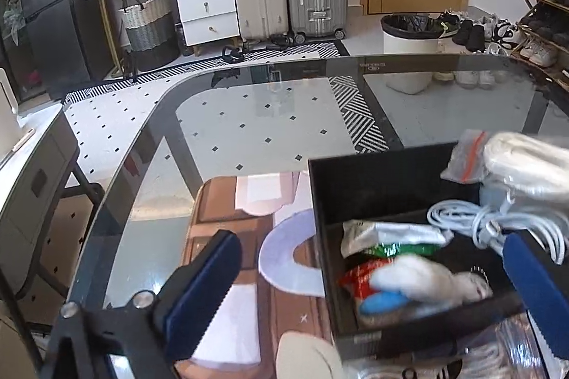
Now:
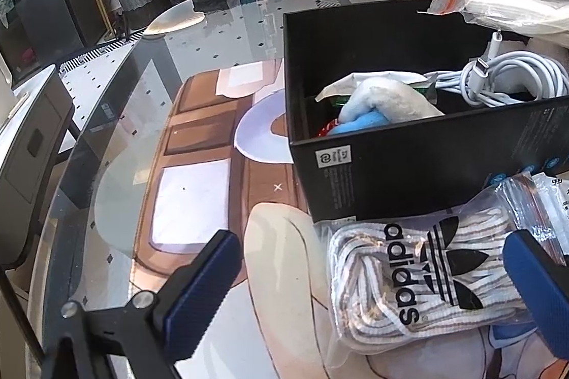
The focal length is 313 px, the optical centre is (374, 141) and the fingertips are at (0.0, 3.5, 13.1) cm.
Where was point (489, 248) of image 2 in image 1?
out of view
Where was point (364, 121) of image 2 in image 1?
[390, 299]
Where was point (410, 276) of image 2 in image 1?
out of view
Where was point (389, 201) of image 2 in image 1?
[406, 346]
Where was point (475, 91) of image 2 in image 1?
[485, 240]
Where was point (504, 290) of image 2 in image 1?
out of view
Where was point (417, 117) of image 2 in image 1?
[437, 304]
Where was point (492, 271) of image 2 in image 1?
out of view
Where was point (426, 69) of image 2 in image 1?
[439, 197]
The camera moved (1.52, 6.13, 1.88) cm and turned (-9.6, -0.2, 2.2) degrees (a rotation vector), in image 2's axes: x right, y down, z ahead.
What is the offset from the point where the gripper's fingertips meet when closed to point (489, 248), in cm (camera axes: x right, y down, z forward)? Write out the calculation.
Same point in image 1: out of view, so can't triangulate
Depth ≈ 13.1 cm
Right of the camera ≈ 5.3 cm
Down from the camera ≈ 4.9 cm
Offset = (right, down, depth) - fingertips = (5.3, 4.9, 13.1) - (0.0, 3.5, 13.1) = (5.3, 1.4, 0.0) cm
Would the fingertips close on that exact spot? no
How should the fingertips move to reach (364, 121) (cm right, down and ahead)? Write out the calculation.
Same point in image 1: (390, 299)
Lens distortion: too large to triangulate
Depth ≈ 14.1 cm
Right of the camera = (x - centre x) · depth / focal length = (364 - 374) · 14.1 / 313 = -0.5 cm
Down from the camera = (y - centre y) · depth / focal length = (121 - 141) · 14.1 / 313 = -0.9 cm
Offset = (right, down, depth) - fingertips = (-0.5, -0.9, 14.1) - (0.0, 3.5, 13.1) = (-0.5, -4.4, 1.0) cm
Would the fingertips close on that exact spot? no
